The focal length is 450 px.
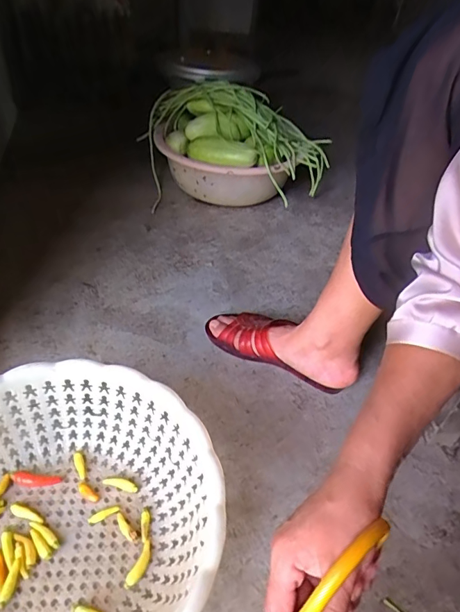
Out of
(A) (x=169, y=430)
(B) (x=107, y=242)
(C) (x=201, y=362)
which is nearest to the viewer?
(A) (x=169, y=430)

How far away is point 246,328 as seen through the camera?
2.368 ft

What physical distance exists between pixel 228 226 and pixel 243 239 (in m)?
0.06

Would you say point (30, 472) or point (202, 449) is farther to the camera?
point (30, 472)

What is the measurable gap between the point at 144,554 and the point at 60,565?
0.09m

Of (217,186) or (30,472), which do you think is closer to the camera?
(30,472)

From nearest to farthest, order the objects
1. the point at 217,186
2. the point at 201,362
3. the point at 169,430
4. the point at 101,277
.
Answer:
the point at 169,430, the point at 201,362, the point at 101,277, the point at 217,186

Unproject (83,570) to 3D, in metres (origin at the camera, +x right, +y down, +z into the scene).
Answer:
(-0.158, 0.283, 0.478)

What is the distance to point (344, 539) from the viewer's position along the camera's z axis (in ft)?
1.00

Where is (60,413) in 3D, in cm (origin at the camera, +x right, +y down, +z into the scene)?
(-21.8, 13.9, 57.3)

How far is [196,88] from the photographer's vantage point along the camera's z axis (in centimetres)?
118.2

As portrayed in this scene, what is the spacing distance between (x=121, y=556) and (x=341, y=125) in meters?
1.74

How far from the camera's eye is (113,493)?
54.1 cm

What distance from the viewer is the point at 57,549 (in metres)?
0.49

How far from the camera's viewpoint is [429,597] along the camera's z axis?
1.619ft

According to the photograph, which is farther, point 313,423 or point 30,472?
point 313,423

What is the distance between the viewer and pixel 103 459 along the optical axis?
57.4 centimetres

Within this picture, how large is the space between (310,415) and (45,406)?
1.211 ft

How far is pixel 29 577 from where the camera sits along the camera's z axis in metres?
0.47

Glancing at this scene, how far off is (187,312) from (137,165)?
72.1cm

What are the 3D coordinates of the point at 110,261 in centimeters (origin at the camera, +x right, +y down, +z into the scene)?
(-24.3, -9.0, 90.7)

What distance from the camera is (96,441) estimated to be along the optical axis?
581 mm

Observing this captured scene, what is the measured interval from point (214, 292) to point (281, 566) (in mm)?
579
